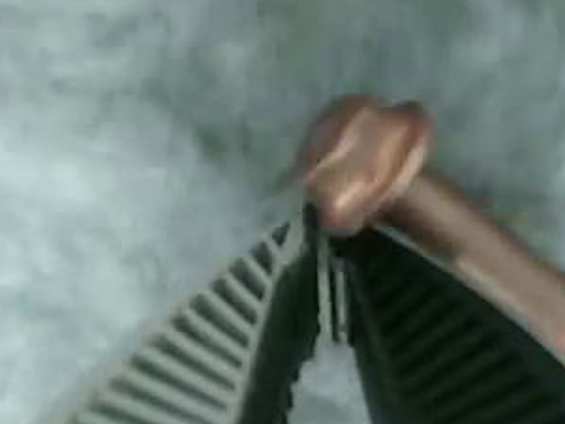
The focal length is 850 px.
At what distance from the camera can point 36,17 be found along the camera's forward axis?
0.394 ft

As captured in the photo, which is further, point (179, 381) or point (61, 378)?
point (61, 378)

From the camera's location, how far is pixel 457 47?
0.388 feet

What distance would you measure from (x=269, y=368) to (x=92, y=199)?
0.146 ft

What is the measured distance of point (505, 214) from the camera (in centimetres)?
13.3

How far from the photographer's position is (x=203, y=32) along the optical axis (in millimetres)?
119

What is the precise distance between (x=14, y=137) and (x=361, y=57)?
0.170 ft

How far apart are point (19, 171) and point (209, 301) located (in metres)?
0.042

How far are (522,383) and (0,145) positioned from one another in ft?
0.270

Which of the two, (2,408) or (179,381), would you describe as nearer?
(179,381)

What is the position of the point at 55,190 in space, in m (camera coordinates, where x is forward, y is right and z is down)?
(0.133, -0.034, -0.003)

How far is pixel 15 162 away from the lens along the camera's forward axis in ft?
0.432

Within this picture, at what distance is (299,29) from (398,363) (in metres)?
0.048

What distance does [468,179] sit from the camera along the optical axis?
13.0 centimetres

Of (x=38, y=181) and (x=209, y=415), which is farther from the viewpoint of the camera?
(x=38, y=181)

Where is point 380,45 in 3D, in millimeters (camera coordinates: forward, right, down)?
(118, 14, -23)

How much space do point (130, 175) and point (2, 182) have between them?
19mm

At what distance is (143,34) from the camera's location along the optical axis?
12.0cm

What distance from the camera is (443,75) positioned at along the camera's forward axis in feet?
0.396

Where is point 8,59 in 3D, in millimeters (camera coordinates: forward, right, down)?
(124, -38, -22)

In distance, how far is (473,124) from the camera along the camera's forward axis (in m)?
0.125
